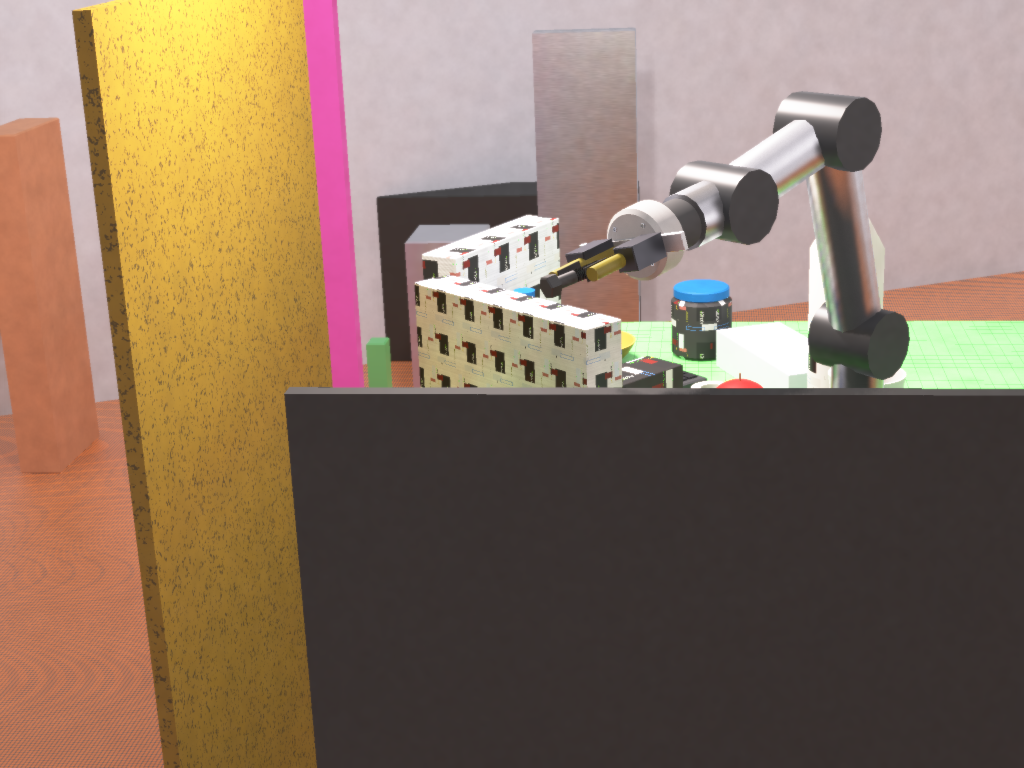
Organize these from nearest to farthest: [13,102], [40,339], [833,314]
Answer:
1. [833,314]
2. [40,339]
3. [13,102]

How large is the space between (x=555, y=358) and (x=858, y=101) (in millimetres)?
429

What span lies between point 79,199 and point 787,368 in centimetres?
318.9

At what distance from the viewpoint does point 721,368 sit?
2.23 m

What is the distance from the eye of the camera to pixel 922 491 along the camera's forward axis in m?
1.46

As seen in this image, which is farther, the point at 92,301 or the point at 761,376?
the point at 92,301

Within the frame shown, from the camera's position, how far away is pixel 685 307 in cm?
224.6

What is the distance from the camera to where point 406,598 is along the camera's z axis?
1.56m

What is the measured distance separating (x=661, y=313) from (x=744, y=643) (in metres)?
4.03

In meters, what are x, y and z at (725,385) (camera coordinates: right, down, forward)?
(0.262, 0.002, 1.942)

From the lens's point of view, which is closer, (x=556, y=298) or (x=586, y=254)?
(x=586, y=254)

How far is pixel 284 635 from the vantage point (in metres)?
2.29

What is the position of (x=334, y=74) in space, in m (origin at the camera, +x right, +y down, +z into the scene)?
(-0.386, -0.673, 3.442)

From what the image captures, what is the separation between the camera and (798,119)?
5.185 feet

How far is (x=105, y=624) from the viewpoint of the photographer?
11.287ft

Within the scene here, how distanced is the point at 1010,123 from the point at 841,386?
14.588ft

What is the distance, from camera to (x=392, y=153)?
5019mm

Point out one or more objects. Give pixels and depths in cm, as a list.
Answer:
- bolt [558,282]: 138.4 cm
